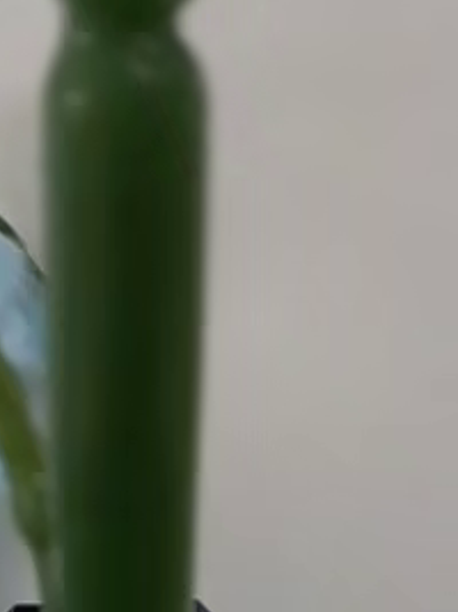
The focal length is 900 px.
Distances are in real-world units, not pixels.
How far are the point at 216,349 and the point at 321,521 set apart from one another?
73mm

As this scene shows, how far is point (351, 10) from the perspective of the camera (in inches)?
14.84

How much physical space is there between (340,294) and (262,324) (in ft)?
0.10

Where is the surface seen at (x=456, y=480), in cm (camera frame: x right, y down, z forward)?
(6.8, 5.2, 29.8)

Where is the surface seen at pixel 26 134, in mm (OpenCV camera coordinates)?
(-100, -85, 432)

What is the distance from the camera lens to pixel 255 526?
0.32 metres

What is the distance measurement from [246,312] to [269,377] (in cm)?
2.7

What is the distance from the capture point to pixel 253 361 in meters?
0.34

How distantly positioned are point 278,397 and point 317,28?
15.9 cm

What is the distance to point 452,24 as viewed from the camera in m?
0.35

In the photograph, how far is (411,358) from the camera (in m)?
0.32

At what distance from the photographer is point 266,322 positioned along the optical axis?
343 mm

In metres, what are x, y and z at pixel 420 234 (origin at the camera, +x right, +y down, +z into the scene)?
(0.066, -0.026, 0.330)

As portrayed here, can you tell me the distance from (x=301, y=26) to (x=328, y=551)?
0.21m

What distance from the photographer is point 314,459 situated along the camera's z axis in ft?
1.04

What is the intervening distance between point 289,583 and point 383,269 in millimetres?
110

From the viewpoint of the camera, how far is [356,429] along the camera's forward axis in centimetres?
31.5

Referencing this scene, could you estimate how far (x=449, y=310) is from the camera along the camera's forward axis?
1.038 feet
